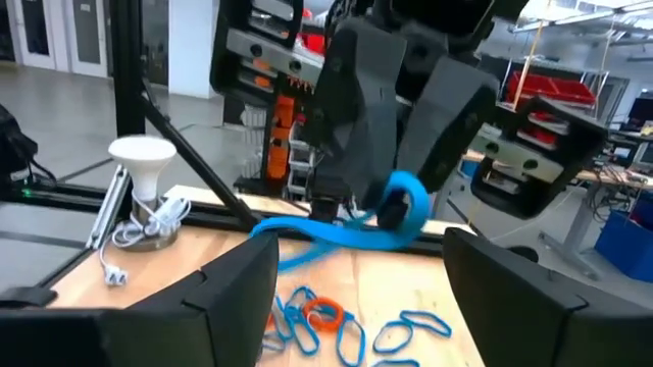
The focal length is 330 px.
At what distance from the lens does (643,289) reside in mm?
2435

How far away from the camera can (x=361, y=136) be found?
0.112 metres

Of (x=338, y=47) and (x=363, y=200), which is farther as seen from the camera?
(x=338, y=47)

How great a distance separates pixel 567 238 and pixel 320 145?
3.334 meters

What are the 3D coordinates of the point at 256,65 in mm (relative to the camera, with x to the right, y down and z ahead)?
(-37, -62, 171)

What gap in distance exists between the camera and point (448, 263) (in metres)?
0.101

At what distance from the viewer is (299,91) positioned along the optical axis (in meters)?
0.171

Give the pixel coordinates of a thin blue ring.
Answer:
(400, 207)

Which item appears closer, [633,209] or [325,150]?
[325,150]

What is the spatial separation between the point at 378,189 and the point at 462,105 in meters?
0.062

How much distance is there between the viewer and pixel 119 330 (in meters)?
0.037

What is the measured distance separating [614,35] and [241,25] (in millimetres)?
5941

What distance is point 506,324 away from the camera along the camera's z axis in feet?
0.240

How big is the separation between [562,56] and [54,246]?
5880mm

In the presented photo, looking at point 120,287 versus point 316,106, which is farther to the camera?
point 120,287

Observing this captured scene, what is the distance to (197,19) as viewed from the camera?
4.762 meters

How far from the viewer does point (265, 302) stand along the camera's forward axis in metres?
0.090

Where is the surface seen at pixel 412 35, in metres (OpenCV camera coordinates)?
(0.039, -0.069, 0.150)
